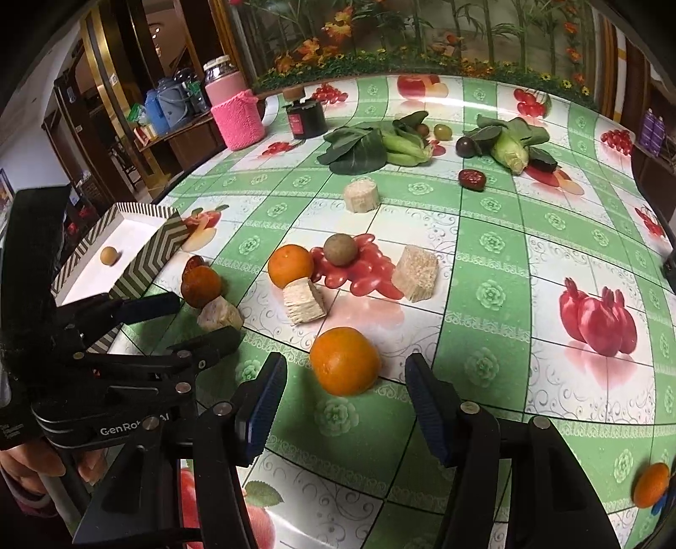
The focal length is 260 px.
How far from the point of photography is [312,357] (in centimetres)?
11.9

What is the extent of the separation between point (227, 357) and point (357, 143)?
239mm

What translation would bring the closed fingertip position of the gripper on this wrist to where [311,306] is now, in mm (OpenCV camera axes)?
(-19, -28, 12)

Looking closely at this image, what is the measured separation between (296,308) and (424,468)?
10.8 cm

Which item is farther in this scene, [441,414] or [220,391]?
[220,391]

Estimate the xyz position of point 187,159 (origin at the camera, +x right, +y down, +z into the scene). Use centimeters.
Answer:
(-99.2, -83.0, 126.9)

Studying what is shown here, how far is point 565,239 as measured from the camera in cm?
16.0

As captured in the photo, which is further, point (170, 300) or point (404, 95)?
point (404, 95)

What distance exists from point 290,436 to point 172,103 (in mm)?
1683

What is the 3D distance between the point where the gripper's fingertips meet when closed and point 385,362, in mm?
22

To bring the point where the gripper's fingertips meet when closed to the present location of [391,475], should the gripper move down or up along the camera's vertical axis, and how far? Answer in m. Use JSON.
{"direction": "down", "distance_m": 0.051}

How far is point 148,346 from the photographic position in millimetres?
167

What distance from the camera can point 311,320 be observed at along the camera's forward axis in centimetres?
14.8

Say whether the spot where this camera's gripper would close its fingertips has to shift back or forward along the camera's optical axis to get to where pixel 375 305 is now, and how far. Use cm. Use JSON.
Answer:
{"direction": "forward", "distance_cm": 2.8}

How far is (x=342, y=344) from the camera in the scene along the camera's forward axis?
11.2cm

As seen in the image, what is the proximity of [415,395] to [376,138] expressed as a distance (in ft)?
0.789

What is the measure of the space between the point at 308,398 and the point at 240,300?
0.296ft

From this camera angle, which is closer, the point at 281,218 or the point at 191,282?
the point at 191,282

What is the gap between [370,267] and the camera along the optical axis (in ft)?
0.572

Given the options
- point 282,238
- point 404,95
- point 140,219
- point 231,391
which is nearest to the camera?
point 231,391

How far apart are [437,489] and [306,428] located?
0.242 ft

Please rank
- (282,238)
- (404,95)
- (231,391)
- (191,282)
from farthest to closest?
(404,95) → (282,238) → (191,282) → (231,391)

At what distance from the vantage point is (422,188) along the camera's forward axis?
22.2 centimetres

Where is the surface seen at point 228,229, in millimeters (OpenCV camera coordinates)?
(-117, -62, 238)

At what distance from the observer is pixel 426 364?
0.331 feet

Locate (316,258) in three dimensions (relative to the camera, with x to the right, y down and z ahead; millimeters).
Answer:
(-21, -24, 189)

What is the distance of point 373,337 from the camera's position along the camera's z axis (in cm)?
14.5
